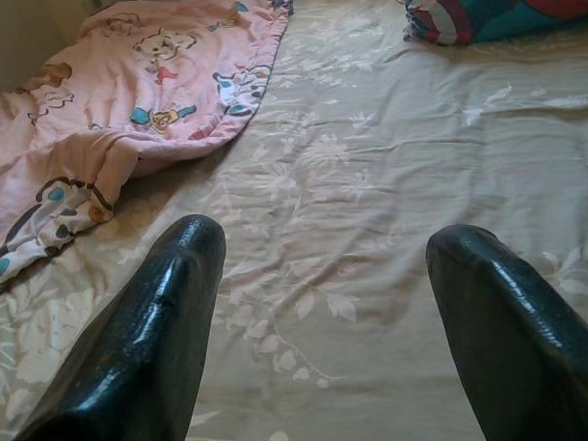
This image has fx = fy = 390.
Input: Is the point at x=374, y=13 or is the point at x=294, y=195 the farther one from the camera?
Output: point at x=374, y=13
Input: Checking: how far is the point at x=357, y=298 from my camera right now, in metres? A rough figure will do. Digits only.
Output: 0.43
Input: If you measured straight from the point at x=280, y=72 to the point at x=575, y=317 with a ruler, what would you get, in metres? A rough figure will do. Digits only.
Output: 0.88
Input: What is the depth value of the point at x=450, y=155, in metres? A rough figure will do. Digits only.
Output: 0.58
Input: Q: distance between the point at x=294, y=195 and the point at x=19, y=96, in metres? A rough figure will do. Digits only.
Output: 0.75
